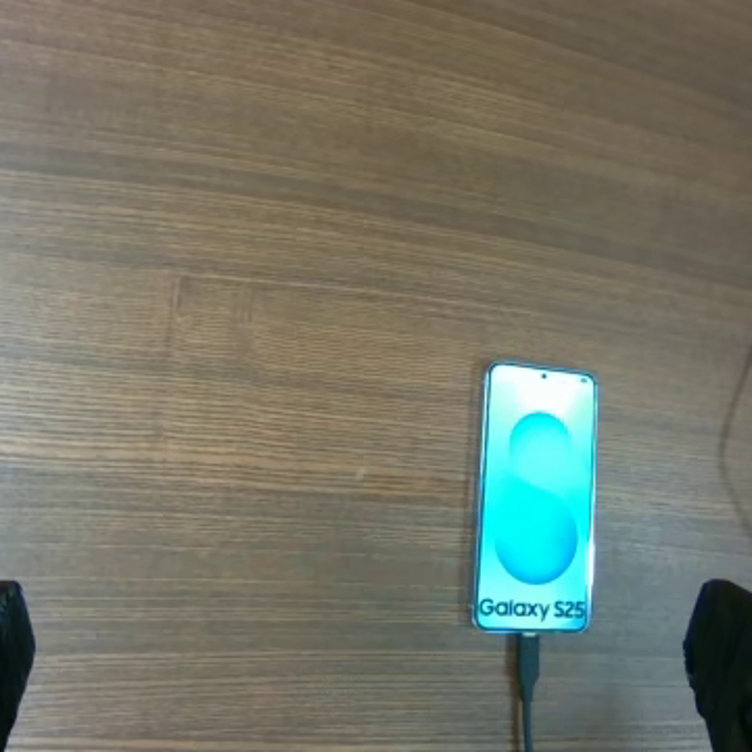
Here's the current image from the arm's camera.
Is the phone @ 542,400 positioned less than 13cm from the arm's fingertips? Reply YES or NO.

NO

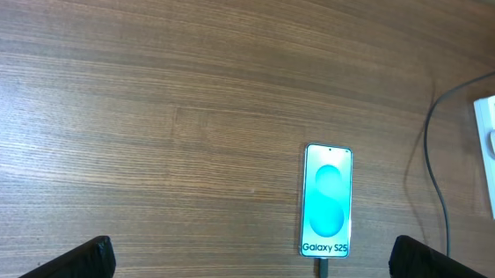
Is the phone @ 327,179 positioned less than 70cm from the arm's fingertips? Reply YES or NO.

YES

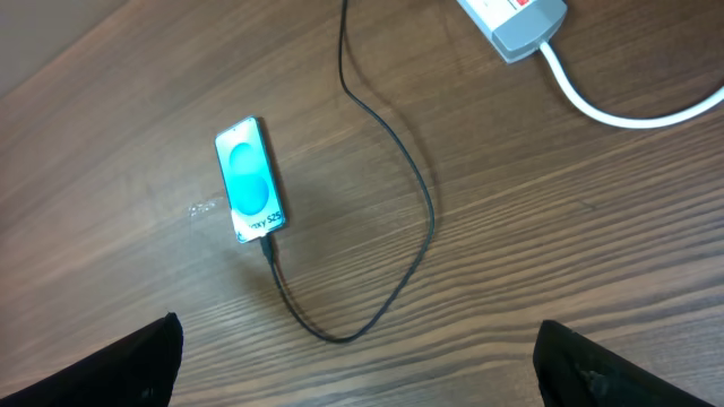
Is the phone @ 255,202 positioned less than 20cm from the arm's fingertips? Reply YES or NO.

NO

